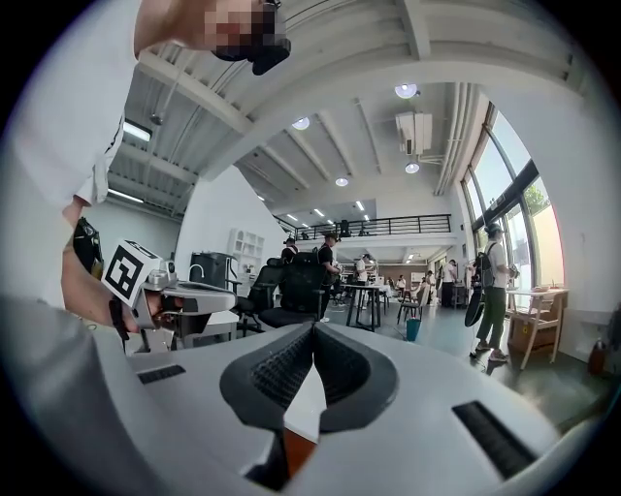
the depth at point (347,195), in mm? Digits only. 6355
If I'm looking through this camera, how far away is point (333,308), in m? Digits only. 3.615
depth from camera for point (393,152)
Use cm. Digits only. 437.6
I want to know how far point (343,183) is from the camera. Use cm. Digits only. 525.5
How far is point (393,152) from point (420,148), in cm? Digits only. 119.5
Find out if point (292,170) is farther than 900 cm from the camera no
